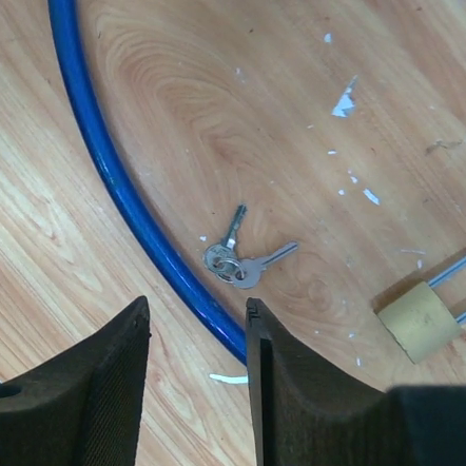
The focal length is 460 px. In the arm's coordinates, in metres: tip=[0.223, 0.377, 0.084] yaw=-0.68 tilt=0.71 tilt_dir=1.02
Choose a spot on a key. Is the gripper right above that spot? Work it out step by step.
Key: pixel (253, 266)
Going straight down, the gripper lands at: (220, 268)
Offset right in the image ≈ 0.016 m
Offset up in the image ≈ 0.001 m
Image right, in the arm's axes = (cos(yaw), sin(yaw)) = (cos(-0.68), sin(-0.68)) = (0.778, -0.629)
Image up, in the arm's axes = (-sin(yaw), cos(yaw)) = (0.629, 0.778)
Move = offset right · image right + offset up · image up = 0.016 · (0.778, -0.629) + 0.001 · (0.629, 0.778) = (0.013, -0.009) m
Goal = tip + move = (0.223, 0.377) + (0.013, -0.009) = (0.236, 0.368) m
Distance to move = √(0.013² + (-0.009)²) = 0.016 m
Lined up (within 0.02 m)? 0.016 < 0.02, so yes
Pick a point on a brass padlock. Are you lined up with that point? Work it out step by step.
Brass padlock: pixel (421, 324)
Going straight down, the gripper lands at: (220, 268)
Offset right in the image ≈ 0.090 m
Offset up in the image ≈ -0.021 m
Image right, in the arm's axes = (cos(yaw), sin(yaw)) = (cos(-0.68), sin(-0.68)) = (0.778, -0.629)
Image up, in the arm's axes = (-sin(yaw), cos(yaw)) = (0.629, 0.778)
Move = offset right · image right + offset up · image up = 0.090 · (0.778, -0.629) + (-0.021) · (0.629, 0.778) = (0.057, -0.073) m
Goal = tip + move = (0.223, 0.377) + (0.057, -0.073) = (0.280, 0.304) m
Distance to move = √(0.057² + (-0.073)²) = 0.093 m
Lined up (within 0.02 m)? 0.093 ≥ 0.02, so no
